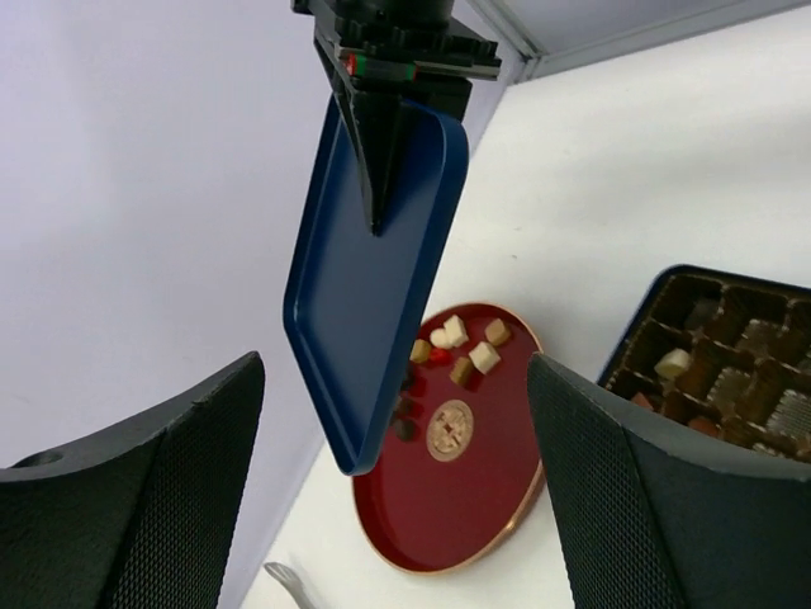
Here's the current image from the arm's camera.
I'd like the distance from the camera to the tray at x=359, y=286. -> 28.9cm
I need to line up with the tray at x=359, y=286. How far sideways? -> Left: 2.3cm
